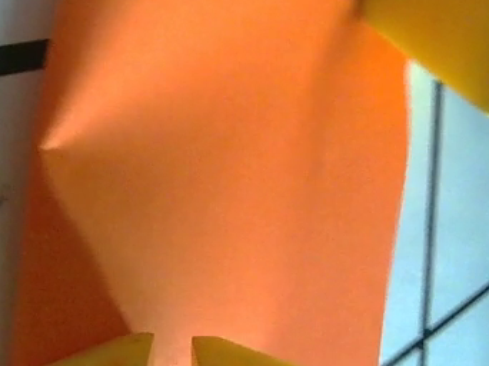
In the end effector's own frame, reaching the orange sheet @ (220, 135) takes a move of one centimetre right, three centimetres up and two centimetres forward.
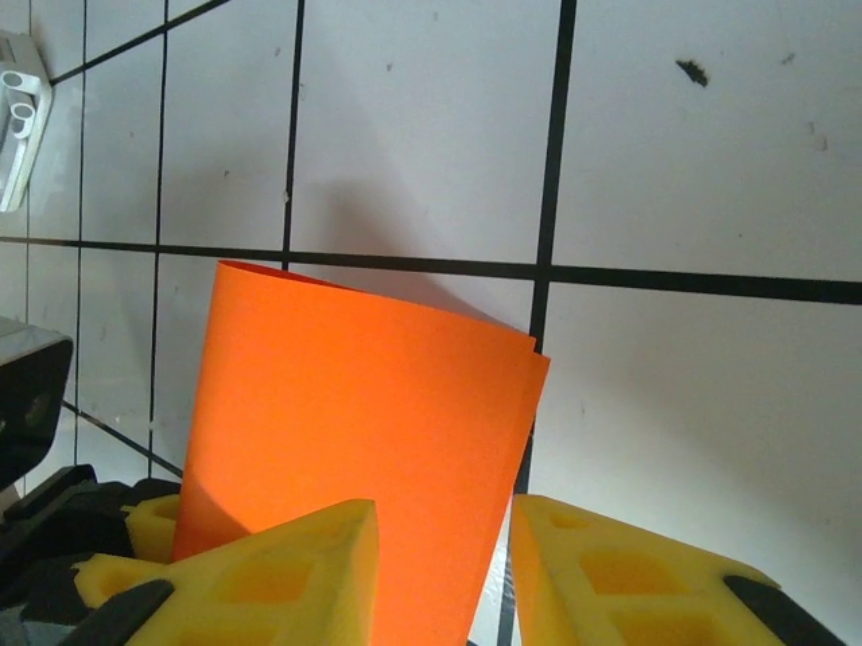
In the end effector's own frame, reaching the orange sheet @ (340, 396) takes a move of two centimetres left, zero centimetres up and four centimetres forward.
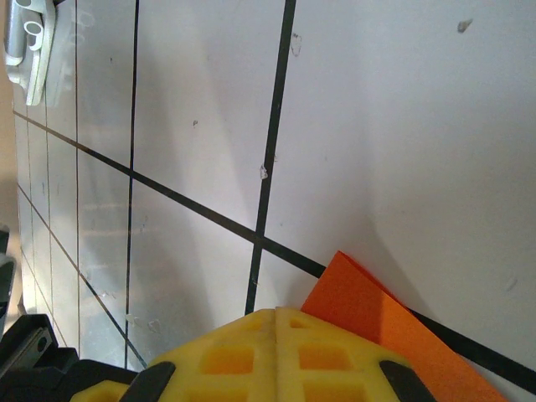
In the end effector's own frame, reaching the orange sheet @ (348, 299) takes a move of two centimetres right, two centimetres up and one centimetre back.
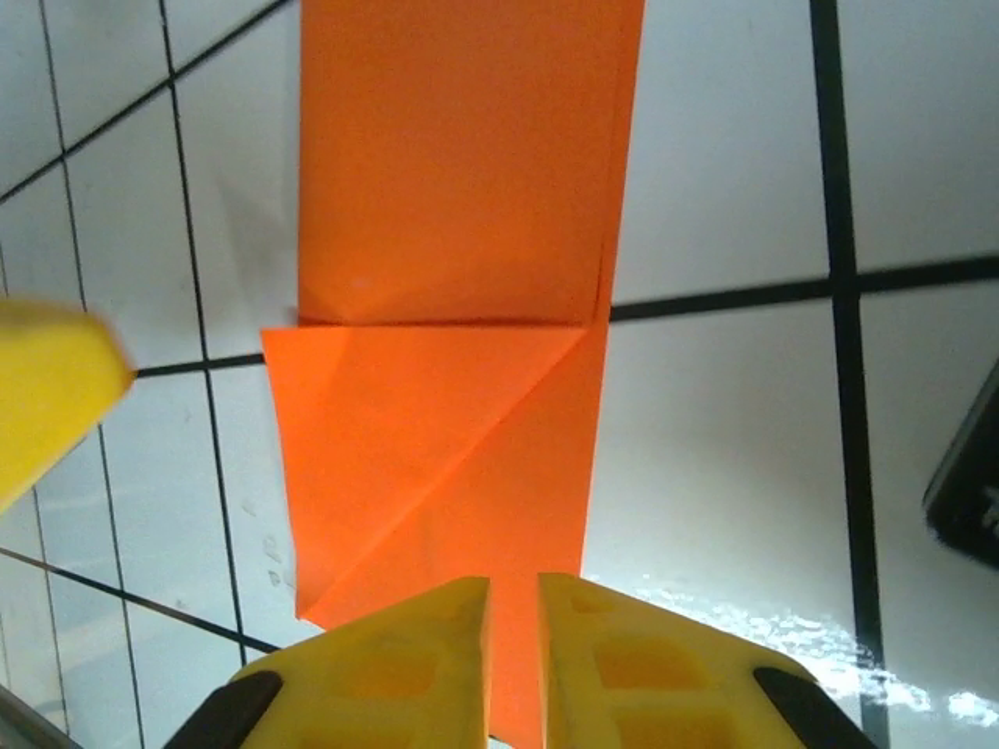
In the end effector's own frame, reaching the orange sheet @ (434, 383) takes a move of two centimetres left, zero centimetres up and seven centimetres forward.
